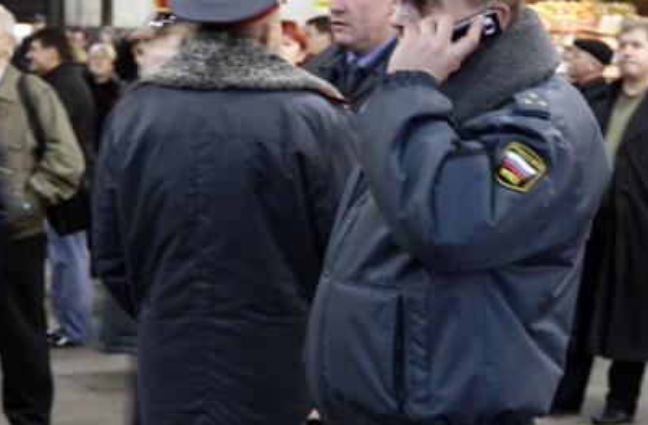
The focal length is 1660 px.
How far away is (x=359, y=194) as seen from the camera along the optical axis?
130 inches

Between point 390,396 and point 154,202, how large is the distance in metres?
1.32

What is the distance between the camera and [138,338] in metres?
4.36

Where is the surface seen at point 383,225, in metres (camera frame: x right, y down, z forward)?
(0.11, 0.02, 3.13)

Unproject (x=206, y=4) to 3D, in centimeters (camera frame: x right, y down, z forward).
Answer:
(-31, -54, 428)

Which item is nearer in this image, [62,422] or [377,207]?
[377,207]

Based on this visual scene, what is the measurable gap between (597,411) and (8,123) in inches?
136

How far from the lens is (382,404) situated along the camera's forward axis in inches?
122

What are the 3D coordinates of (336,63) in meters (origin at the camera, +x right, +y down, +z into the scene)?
(0.05, -0.54, 5.95)

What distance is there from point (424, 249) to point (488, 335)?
229mm

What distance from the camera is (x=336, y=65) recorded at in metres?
5.95

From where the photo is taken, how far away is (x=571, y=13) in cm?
2351

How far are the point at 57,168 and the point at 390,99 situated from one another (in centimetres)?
408

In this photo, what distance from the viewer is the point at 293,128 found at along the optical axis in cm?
422

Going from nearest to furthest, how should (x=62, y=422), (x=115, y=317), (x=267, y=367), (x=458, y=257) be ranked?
(x=458, y=257) → (x=267, y=367) → (x=115, y=317) → (x=62, y=422)

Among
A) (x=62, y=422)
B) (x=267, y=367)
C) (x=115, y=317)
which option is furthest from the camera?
(x=62, y=422)

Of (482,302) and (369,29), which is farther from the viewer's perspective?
(369,29)

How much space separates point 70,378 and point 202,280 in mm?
4854

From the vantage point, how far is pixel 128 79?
12.3m

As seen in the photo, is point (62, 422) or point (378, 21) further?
point (62, 422)

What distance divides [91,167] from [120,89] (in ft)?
8.22

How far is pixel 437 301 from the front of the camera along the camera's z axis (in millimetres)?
3057

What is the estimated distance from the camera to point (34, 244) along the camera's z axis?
7.08 metres
